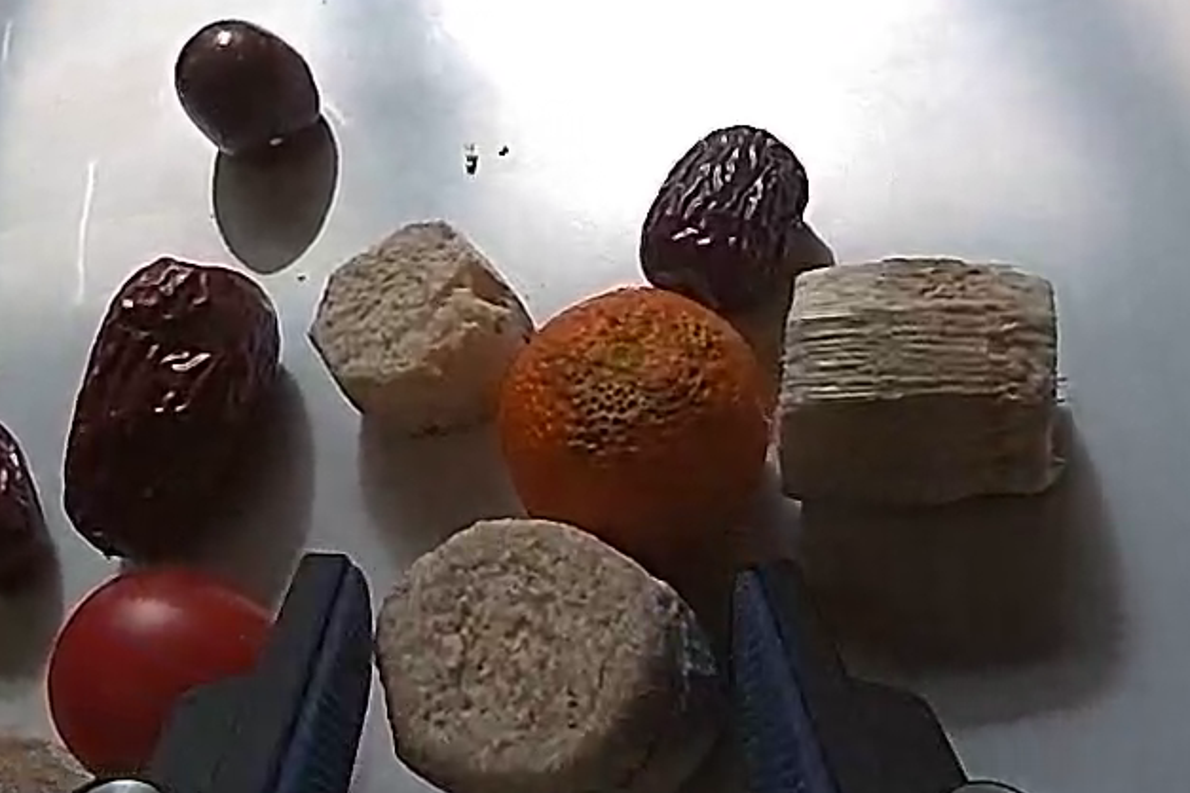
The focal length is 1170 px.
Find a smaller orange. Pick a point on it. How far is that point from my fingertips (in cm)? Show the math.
Where the fingertips would meet: at (549, 604), depth ≈ 12.9 cm
Smaller orange: at (636, 408), depth ≈ 12.2 cm
Forward = object depth − fingertip depth = 12.2 − 12.9 = -0.7 cm
Right of the fingertips ≈ 0.9 cm
Down from the fingertips ≈ -2.3 cm
Straight-line distance = √(forward² + right² + down²) = √((-0.7)² + 0.9² + (-2.3)²) = 2.6 cm
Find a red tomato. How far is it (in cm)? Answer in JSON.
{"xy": [162, 630], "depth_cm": 12.6}
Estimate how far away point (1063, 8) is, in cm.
16.9
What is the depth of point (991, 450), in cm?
11.6
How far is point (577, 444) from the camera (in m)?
0.123
